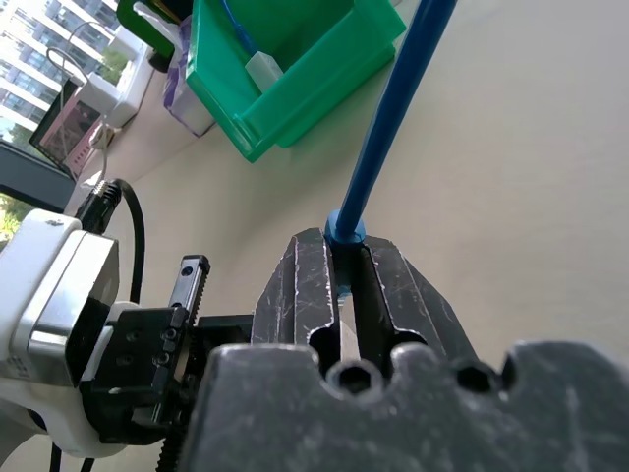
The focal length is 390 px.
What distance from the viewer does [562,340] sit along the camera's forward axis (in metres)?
0.124

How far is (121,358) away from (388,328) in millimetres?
116

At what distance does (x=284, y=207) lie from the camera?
0.845ft

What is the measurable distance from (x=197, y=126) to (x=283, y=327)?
0.370 m

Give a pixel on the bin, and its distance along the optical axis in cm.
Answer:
(294, 69), 23.7 cm

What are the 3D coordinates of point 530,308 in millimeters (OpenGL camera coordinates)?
(76, -25, -132)

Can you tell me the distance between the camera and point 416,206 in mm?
185

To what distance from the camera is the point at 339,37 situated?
22.3 cm

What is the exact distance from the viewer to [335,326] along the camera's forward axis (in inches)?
2.57

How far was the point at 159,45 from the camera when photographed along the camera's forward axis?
0.464 meters

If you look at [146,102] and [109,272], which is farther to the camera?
[146,102]

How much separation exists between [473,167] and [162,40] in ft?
1.403

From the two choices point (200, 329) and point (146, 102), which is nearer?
point (200, 329)

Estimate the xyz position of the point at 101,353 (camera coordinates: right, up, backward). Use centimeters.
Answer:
(-7.7, -4.4, -14.2)

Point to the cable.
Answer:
(392, 109)

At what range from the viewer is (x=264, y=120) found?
0.255 metres

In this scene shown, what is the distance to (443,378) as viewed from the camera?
45 millimetres

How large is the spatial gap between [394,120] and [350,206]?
0.021 m

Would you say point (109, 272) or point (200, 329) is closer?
point (109, 272)
